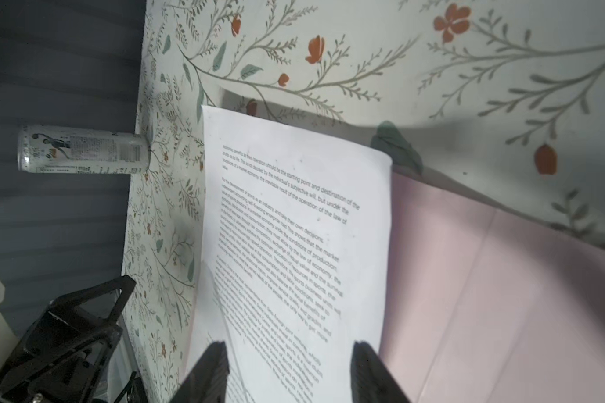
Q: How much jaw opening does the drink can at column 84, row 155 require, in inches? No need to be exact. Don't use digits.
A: two inches
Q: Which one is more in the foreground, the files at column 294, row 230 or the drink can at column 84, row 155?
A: the files
